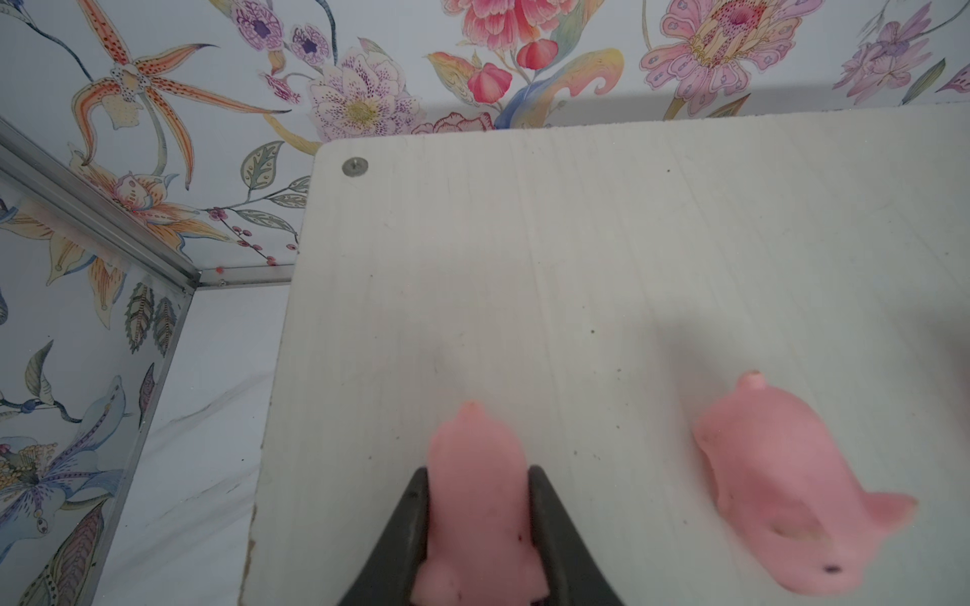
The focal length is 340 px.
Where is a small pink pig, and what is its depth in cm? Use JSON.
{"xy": [813, 526], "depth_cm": 7.8}
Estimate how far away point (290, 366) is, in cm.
11.9
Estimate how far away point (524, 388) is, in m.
0.116
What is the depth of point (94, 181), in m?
0.399
